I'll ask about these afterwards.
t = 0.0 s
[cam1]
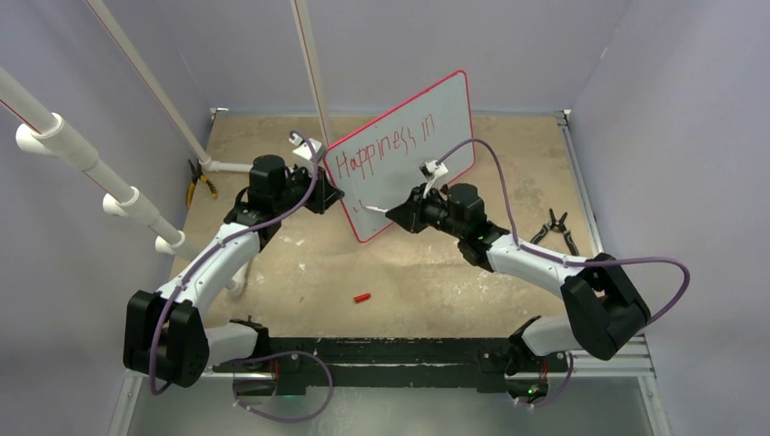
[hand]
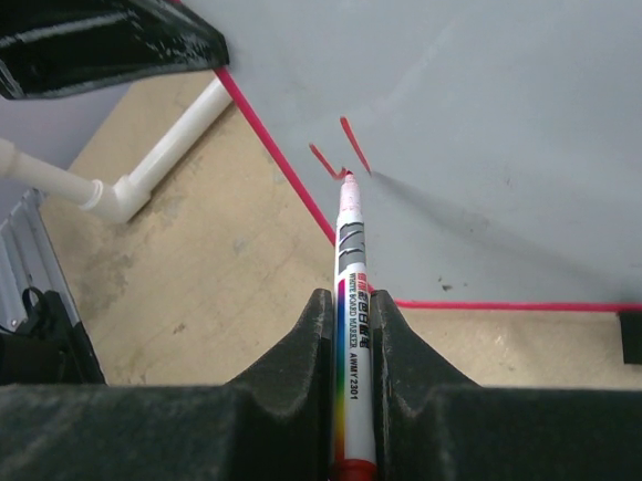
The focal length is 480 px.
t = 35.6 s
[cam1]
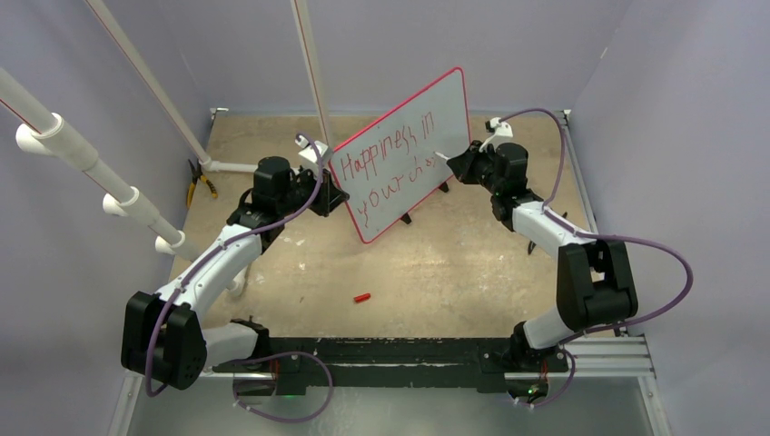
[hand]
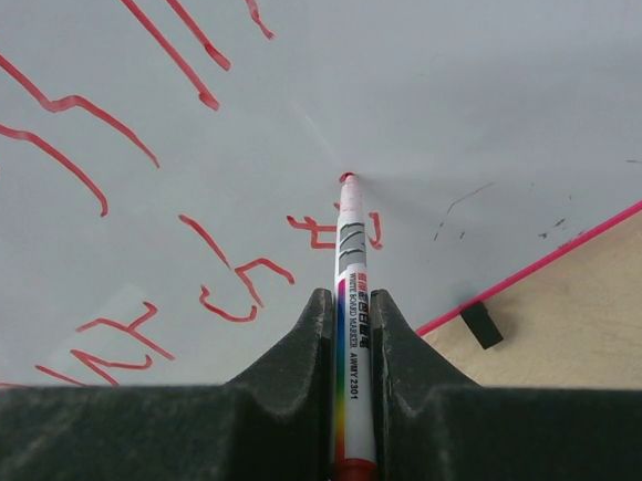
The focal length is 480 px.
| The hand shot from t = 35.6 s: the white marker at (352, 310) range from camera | 127 mm. |
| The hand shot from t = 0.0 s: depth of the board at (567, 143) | 169 mm. |
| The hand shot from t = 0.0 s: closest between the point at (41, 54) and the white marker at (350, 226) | The white marker at (350, 226). |
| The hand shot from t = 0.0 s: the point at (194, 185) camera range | 479 mm. |
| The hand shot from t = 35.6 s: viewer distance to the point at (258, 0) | 176 mm. |
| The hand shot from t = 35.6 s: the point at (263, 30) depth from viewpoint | 182 mm. |
